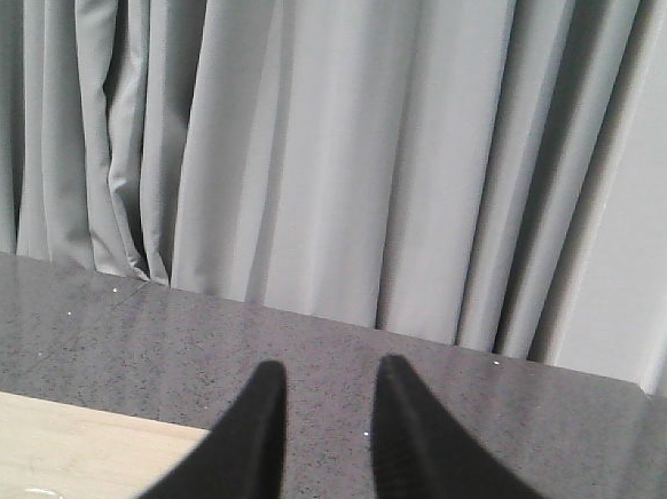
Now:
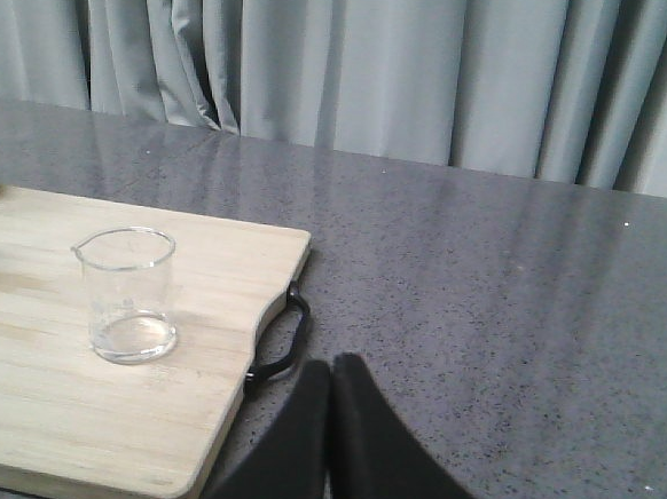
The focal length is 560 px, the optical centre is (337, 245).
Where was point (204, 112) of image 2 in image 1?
[134, 264]
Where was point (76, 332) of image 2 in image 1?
out of view
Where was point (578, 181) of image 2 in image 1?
[495, 349]
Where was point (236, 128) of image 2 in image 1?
[166, 280]
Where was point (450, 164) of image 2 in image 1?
[377, 325]
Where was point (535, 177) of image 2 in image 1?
[456, 345]
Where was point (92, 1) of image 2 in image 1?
[29, 154]
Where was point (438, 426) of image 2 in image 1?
out of view
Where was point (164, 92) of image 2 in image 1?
[95, 240]
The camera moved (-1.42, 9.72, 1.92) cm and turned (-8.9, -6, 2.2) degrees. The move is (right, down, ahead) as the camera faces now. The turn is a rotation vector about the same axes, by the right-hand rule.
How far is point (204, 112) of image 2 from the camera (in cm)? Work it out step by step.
Match in image 1: (134, 264)
Lens distortion: small
Corrected for the turn = (134, 264) rotated by (8.9, 6, -2.2) degrees = (196, 184)
Disparity in y = 184 - 112 = 72 px
Pixels from centre = 184 - 245 = -61 px
Depth = (focal length * move down - pixels from centre * move ahead) / disparity = (560 * 9.72 - (-61) * 1.92) / 72 = (5443.2 - (-117.12)) / 72 = 5560.32 / 72 = 77.2 cm
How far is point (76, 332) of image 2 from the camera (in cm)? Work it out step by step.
Match in image 1: out of view, so can't triangulate
Estimated depth ≈ 32.7 cm
